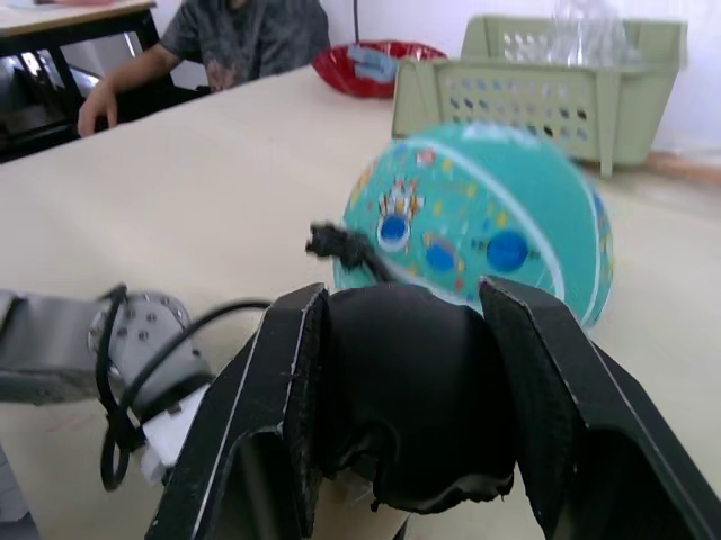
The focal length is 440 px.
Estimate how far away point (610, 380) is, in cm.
6.0
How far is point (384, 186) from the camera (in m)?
0.258
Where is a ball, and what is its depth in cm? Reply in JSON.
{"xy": [459, 205], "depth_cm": 22.8}
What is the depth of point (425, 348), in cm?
7.8
